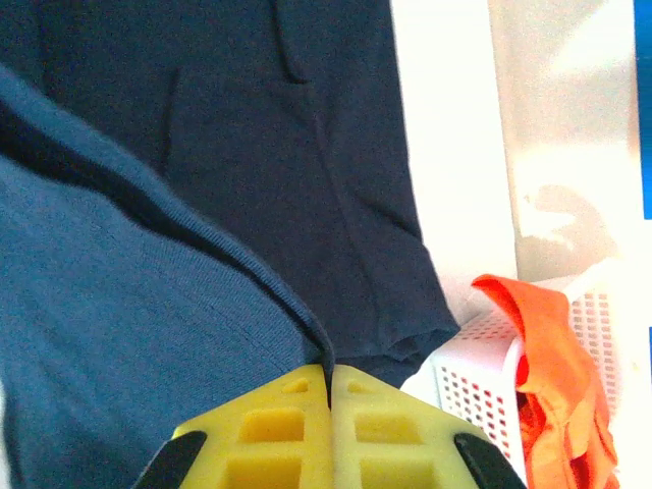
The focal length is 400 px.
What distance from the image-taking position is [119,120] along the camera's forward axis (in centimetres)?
22.9

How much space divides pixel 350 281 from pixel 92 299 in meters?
0.21

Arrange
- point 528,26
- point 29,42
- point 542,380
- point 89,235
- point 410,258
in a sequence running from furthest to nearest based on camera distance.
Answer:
point 528,26 > point 410,258 > point 542,380 > point 29,42 > point 89,235

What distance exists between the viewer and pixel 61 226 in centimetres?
15.6

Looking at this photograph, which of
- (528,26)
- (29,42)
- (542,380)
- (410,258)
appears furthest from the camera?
(528,26)

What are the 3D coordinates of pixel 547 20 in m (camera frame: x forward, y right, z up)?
(0.444, 0.251, 0.251)

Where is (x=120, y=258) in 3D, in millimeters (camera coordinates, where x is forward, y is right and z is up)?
(158, -81, -5)

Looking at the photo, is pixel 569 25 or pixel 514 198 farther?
pixel 514 198

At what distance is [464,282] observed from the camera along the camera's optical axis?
0.45 meters

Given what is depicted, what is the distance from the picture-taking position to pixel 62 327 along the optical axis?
0.18m

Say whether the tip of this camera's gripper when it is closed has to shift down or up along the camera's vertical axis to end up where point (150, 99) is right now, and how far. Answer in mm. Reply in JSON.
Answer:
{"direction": "up", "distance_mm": 121}

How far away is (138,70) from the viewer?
0.23 m

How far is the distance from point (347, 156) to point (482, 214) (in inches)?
8.51

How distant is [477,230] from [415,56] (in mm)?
201

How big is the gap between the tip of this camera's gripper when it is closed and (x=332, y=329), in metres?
0.23

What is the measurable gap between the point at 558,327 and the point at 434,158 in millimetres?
193

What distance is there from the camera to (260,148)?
0.28 meters

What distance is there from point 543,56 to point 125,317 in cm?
50.8

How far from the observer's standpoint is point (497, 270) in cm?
48.7

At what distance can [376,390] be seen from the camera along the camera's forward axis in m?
0.08

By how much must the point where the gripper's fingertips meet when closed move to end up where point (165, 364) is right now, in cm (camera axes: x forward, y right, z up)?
(8.1, -7.1, -1.9)

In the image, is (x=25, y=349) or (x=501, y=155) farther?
(x=501, y=155)

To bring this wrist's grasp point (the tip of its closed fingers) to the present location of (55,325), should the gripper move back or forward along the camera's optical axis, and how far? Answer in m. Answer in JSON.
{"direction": "forward", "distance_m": 0.084}

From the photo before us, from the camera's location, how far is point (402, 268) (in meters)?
0.36

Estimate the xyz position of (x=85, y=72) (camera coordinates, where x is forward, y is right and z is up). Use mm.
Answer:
(217, -131, 94)

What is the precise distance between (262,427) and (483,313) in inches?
16.67
